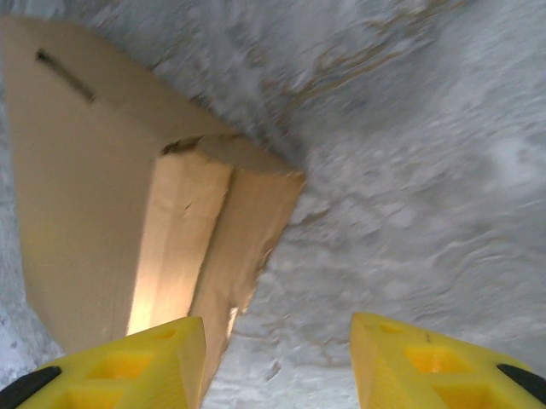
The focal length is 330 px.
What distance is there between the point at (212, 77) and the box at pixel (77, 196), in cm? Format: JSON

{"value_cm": 11}

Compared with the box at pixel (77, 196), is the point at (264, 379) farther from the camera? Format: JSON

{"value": true}

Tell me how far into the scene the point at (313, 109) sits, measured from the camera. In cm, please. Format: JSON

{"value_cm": 16}

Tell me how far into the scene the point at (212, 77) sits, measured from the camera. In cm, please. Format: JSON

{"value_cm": 19}

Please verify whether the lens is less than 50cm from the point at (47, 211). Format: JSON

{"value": true}

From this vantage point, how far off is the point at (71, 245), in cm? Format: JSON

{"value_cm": 23}

